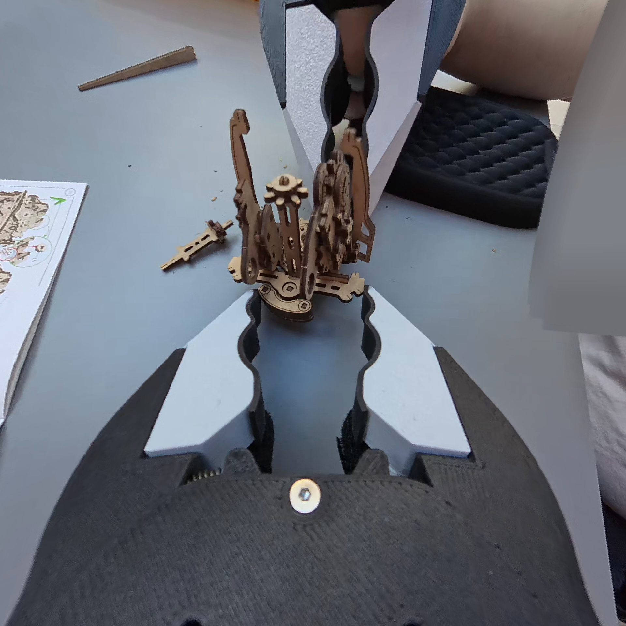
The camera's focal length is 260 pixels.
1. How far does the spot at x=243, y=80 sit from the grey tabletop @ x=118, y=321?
Approximately 24.5 centimeters.
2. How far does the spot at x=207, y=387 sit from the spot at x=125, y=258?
Approximately 13.8 centimeters.
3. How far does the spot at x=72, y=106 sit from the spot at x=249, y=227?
Approximately 23.1 centimeters.
